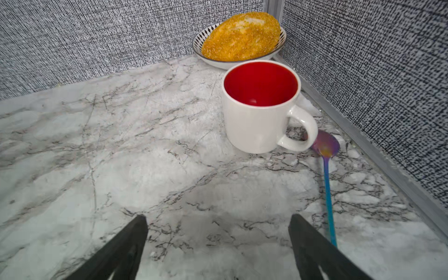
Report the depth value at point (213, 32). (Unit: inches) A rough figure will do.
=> 13 inches
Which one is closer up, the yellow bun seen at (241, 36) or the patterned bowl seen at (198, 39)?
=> The yellow bun
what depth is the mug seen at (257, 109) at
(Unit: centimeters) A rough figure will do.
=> 15 centimeters
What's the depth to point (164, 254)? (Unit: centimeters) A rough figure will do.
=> 16 centimeters
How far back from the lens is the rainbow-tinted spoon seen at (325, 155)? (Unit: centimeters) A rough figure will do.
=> 18 centimeters
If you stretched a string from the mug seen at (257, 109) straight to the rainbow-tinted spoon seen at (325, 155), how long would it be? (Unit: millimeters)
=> 104 millimeters
